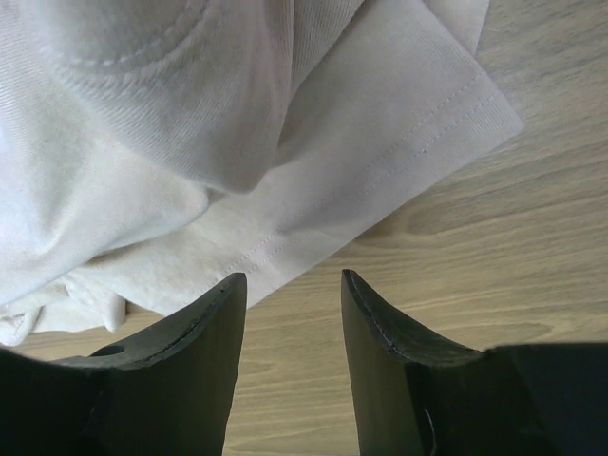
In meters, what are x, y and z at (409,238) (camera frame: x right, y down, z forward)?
(0.045, 0.003, 0.162)

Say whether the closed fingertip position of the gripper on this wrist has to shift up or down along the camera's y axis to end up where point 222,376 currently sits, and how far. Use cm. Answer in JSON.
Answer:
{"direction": "down", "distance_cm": 2.3}

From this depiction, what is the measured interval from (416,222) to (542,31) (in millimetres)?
77

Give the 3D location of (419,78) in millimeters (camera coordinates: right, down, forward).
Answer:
(38, -51, 125)

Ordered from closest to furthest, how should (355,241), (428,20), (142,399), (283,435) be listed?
1. (142,399)
2. (428,20)
3. (355,241)
4. (283,435)

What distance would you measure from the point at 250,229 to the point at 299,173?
0.120 ft

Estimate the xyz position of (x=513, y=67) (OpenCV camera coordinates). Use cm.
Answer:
(6.7, -5.3, 12.0)

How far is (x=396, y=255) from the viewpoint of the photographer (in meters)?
0.17

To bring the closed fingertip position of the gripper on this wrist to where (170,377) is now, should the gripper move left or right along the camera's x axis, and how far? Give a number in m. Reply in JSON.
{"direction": "left", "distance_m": 0.020}

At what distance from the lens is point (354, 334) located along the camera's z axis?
0.11m

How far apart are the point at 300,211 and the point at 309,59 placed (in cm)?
6.2

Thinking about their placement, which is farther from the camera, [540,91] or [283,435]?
[283,435]

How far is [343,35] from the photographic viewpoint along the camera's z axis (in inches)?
4.75

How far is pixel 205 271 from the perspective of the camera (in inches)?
7.36

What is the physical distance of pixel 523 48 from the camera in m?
0.12

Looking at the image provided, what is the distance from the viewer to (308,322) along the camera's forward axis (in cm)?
19.9

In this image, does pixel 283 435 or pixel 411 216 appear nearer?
pixel 411 216

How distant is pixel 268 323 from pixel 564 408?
18.2cm

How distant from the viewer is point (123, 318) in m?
0.22

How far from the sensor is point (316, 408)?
0.805ft

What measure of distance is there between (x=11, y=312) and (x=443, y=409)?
0.26 m

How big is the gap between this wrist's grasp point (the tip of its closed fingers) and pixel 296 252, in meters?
0.03

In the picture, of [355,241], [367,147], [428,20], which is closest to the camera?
[428,20]

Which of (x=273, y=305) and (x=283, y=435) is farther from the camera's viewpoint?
(x=283, y=435)

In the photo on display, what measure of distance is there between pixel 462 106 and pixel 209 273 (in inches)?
5.28

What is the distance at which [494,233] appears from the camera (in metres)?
0.15

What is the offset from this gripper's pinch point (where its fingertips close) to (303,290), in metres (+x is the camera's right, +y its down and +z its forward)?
(0.004, 0.010, 0.037)
